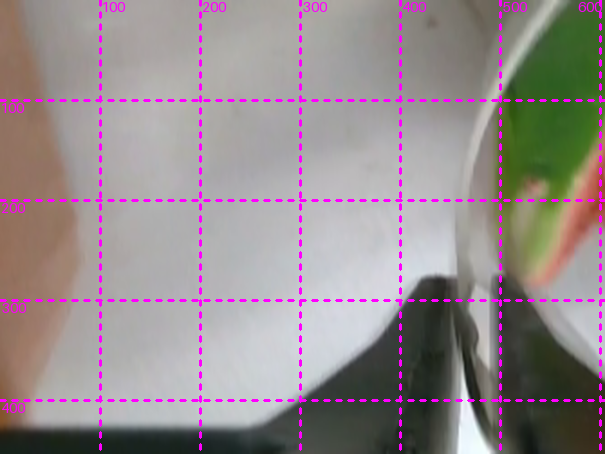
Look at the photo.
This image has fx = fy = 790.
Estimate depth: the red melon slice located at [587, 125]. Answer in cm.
Close to 15.3 cm.
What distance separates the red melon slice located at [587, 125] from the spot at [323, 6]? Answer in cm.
I get 15.4 cm.
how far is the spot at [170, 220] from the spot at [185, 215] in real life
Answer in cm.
Around 0.5 cm, point to point.
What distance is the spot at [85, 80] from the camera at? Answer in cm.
Estimated at 29.3 cm.
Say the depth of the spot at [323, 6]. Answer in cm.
Close to 28.6 cm.
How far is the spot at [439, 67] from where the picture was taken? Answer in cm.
It's 29.2 cm away.
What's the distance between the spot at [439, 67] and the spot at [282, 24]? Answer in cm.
About 5.9 cm.
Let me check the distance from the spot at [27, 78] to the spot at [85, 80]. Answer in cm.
About 2.3 cm.
